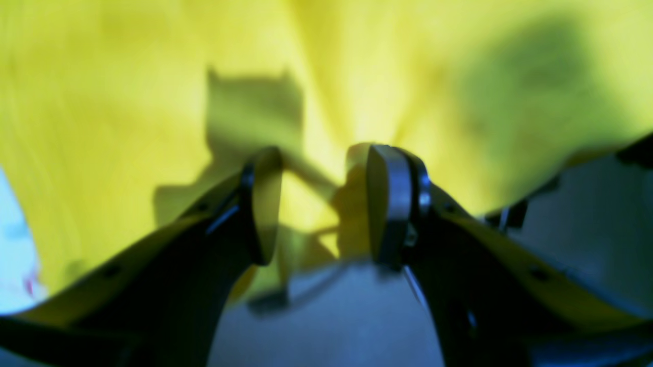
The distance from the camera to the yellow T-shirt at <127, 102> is 0.119 m.
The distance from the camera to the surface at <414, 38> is 0.119 m.
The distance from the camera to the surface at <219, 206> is 0.082 m.
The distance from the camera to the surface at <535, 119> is 0.123 m.
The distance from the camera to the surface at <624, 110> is 0.123 m.
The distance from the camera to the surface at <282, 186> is 0.128 m.
